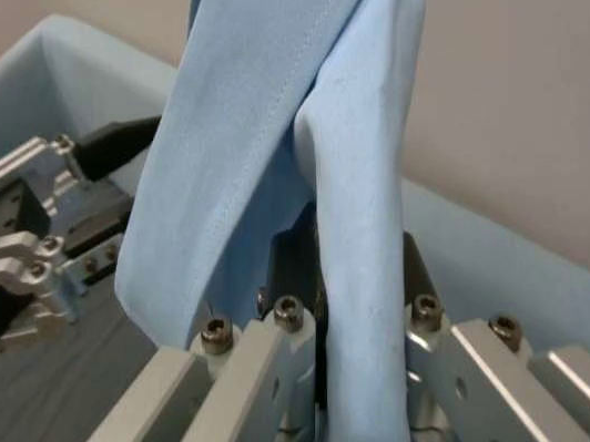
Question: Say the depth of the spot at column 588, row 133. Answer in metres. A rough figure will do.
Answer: 0.48 metres

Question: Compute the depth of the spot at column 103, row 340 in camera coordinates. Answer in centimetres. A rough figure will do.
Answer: 87 centimetres

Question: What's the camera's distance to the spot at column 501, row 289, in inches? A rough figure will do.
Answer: 22 inches

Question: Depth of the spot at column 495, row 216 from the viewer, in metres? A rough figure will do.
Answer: 0.62 metres

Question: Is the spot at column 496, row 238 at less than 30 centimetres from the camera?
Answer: No

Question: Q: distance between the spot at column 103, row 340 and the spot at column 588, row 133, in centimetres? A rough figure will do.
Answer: 99 centimetres

